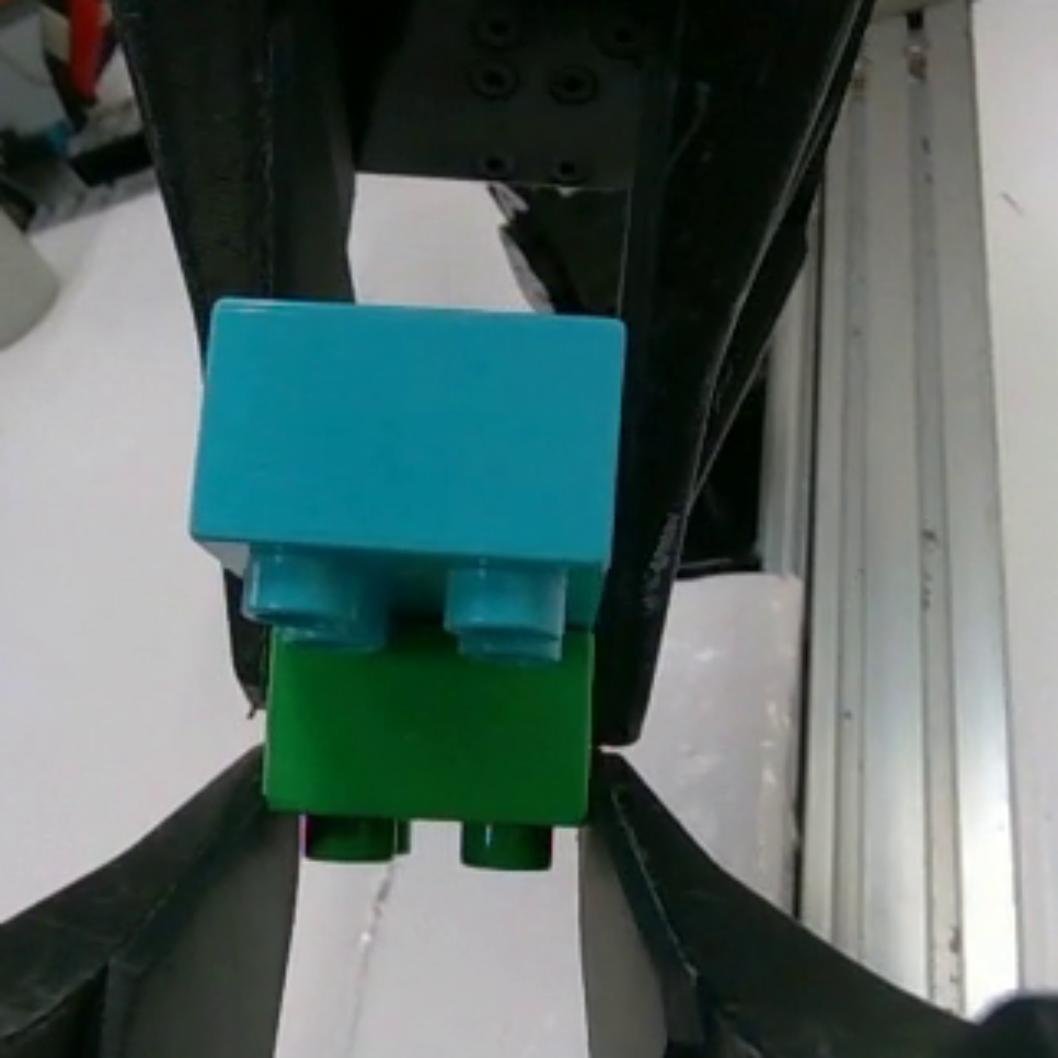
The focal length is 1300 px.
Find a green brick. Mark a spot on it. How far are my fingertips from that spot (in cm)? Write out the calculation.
Where the fingertips would meet: at (434, 777), depth ≈ 14.9 cm
Green brick: at (409, 727), depth ≈ 12.5 cm
Forward = object depth - fingertip depth = 12.5 - 14.9 = -2.4 cm
Right of the fingertips ≈ -0.2 cm
Down from the fingertips ≈ -0.8 cm
Straight-line distance = sqrt(forward^2 + right^2 + down^2) = sqrt((-2.4)^2 + (-0.2)^2 + (-0.8)^2) = 2.5 cm
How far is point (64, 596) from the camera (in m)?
0.662
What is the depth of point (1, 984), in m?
0.080
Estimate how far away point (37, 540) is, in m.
0.702
